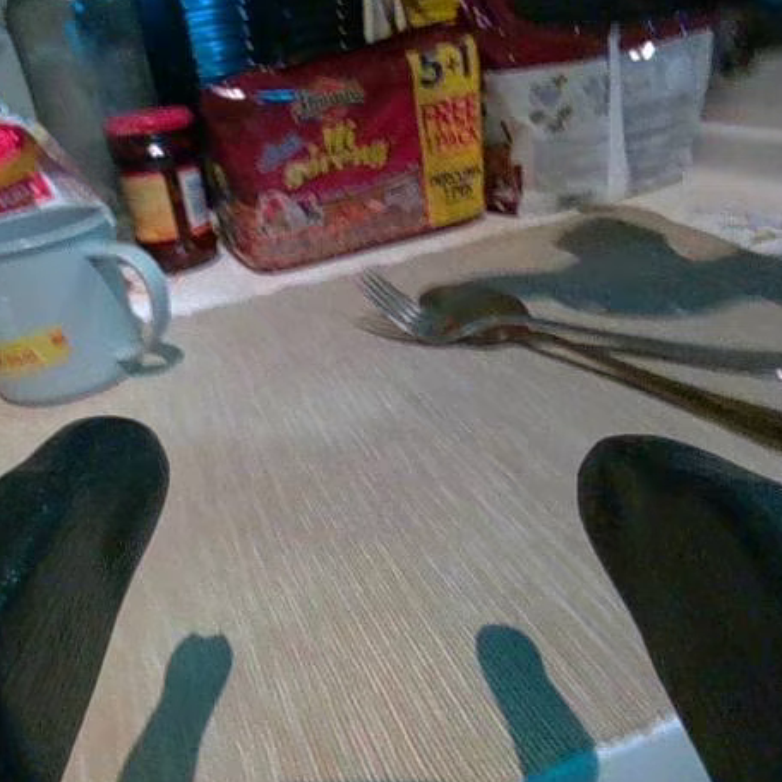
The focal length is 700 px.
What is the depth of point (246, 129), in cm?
43.2
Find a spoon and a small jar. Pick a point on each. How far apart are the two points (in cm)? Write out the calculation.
Spoon: pixel (470, 304), depth ≈ 34.0 cm
Small jar: pixel (150, 141), depth ≈ 46.7 cm
Gap across the image ≈ 22.4 cm
Depth gap = 46.7 - 34.0 = 12.7 cm
Straight-line distance = sqrt(gap across the image^2 + depth gap^2) = sqrt(22.4^2 + 12.7^2) = 25.7 cm
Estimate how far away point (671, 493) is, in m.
0.08
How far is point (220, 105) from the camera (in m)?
0.43
